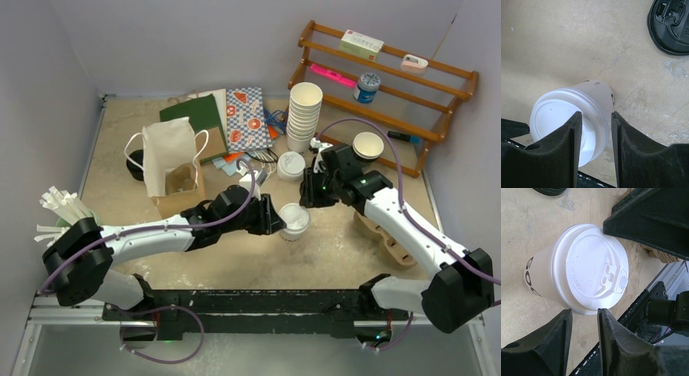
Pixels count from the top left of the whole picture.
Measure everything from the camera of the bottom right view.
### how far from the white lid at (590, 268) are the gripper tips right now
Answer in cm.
The fingertips are 3.9 cm from the white lid at (590, 268).

